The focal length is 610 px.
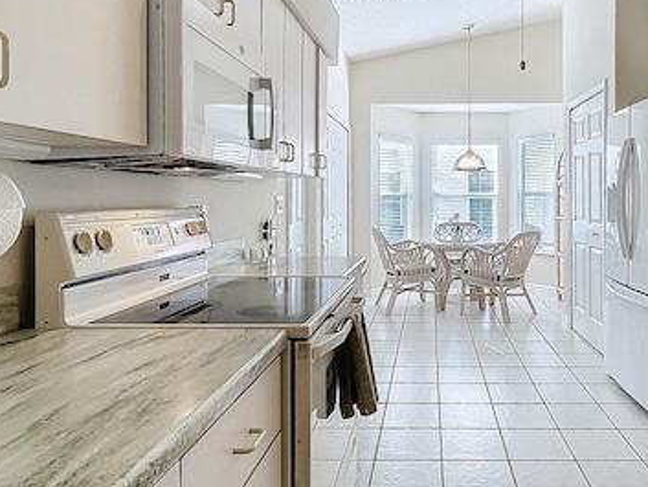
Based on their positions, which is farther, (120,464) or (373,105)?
(373,105)

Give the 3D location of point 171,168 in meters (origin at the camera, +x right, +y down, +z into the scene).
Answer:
(-0.45, -0.23, 1.94)

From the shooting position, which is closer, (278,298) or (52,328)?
(52,328)

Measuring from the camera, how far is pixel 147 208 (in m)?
2.04

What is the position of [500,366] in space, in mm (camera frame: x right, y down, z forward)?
(1231, 853, 4189)

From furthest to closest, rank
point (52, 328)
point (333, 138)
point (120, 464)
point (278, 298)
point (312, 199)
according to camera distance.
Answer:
point (333, 138) > point (312, 199) > point (278, 298) > point (52, 328) > point (120, 464)

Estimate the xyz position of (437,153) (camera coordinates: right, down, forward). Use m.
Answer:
(1.54, -1.21, 8.05)

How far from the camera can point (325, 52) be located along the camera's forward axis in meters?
3.41

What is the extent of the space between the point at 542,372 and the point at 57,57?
3681 mm

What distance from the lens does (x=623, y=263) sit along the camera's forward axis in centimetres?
330

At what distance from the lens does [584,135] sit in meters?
4.73

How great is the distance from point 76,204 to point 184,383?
33.4 inches

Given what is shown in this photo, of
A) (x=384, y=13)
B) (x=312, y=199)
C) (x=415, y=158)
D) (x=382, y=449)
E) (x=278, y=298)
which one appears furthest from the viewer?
(x=415, y=158)

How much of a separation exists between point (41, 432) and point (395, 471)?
209 centimetres

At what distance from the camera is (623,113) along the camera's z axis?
10.6 ft

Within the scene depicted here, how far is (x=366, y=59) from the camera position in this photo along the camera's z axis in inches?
285

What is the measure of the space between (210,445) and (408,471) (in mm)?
1877

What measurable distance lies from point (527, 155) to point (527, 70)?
1214 mm

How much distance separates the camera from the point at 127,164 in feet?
5.71

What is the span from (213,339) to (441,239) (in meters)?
6.17

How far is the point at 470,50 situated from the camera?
7009mm

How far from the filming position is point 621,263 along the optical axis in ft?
10.9

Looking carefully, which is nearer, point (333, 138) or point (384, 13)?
point (384, 13)
